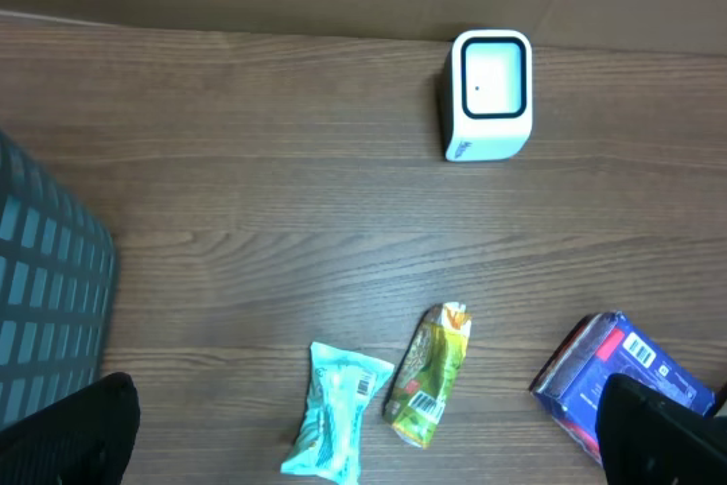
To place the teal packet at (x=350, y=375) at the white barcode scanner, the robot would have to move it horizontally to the right in the image.
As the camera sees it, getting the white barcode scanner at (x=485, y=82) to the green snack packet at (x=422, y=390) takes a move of 75 millimetres to the left, 311 millimetres down and 51 millimetres back.
